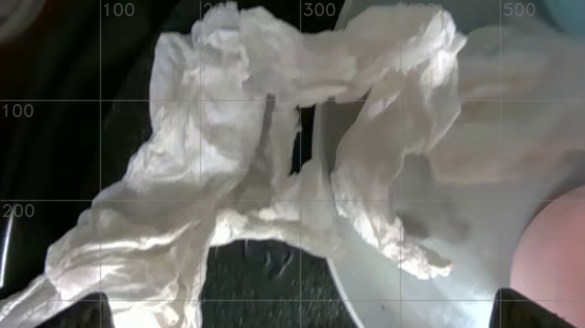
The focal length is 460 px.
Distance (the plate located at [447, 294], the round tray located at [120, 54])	121 mm
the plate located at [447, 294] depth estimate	147 mm
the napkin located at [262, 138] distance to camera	114 mm
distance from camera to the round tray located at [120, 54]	122 mm
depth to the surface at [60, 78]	114 mm
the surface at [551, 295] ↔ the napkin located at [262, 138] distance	85 mm
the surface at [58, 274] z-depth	114 mm
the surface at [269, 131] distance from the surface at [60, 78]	53 mm
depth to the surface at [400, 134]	102 mm
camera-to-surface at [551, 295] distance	118 mm
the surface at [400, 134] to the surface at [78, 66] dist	80 mm
